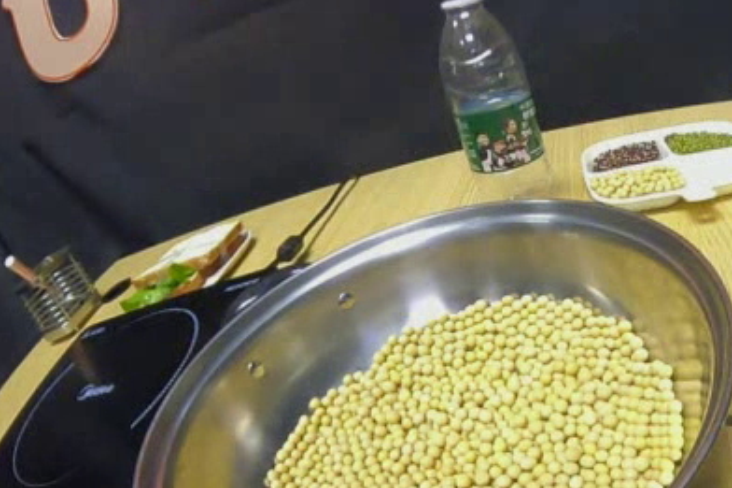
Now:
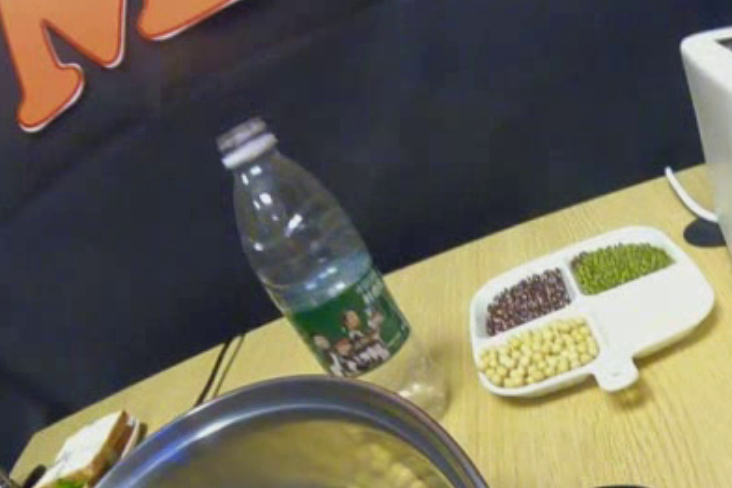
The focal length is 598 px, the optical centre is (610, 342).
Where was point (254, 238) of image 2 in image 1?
[453, 59]
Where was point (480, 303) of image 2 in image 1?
[590, 156]
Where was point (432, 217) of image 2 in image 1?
[552, 101]
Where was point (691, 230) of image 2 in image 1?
out of view
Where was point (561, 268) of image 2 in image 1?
[656, 140]
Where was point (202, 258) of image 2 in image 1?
[329, 112]
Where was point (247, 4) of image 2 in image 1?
out of view
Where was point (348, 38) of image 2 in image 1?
out of view
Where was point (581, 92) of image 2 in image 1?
[687, 25]
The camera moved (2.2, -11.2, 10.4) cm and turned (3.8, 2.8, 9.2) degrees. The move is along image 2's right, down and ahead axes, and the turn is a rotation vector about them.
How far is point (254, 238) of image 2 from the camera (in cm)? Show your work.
Match in image 1: (453, 59)
Lens distortion: too large to triangulate
Depth ≈ 25.7 cm
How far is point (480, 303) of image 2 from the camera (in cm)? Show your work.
Match in image 1: (590, 156)
Lens distortion: too large to triangulate
Depth ≈ 41.6 cm
